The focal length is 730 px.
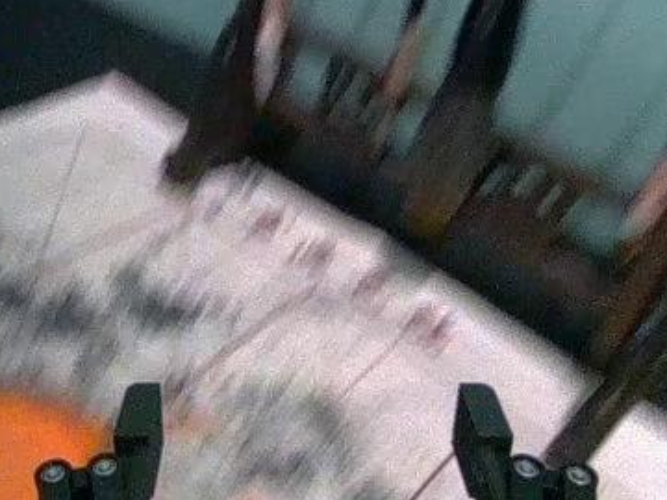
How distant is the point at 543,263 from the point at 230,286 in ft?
0.484

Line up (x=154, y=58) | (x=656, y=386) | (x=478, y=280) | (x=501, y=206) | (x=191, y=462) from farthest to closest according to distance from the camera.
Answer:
1. (x=154, y=58)
2. (x=478, y=280)
3. (x=656, y=386)
4. (x=501, y=206)
5. (x=191, y=462)

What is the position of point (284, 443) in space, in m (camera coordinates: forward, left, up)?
(0.300, 0.020, -0.077)

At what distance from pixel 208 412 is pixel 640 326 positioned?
0.171 meters

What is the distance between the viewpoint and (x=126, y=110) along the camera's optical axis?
0.479 metres

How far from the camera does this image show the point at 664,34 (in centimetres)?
38.4

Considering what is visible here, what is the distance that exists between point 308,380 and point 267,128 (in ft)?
0.593

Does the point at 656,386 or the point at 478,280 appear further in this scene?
the point at 478,280

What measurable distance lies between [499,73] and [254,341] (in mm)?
159

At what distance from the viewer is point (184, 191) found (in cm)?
41.9

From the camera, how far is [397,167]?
0.365 m

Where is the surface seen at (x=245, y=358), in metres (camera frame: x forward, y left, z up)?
(0.330, 0.040, -0.048)

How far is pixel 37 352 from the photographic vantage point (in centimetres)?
31.2

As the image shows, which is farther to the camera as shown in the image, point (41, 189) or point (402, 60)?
point (41, 189)

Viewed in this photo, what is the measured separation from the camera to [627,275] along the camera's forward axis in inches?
11.89

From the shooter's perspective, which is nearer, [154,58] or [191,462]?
[191,462]

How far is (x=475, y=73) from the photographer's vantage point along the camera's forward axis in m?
0.287

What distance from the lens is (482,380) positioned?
0.343 meters

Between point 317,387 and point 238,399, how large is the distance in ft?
0.115

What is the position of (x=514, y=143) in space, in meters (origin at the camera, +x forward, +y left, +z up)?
(0.314, -0.076, 0.046)

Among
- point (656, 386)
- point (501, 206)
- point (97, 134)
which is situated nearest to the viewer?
point (501, 206)

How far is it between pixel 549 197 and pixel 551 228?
0.014 m

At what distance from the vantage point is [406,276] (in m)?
0.390
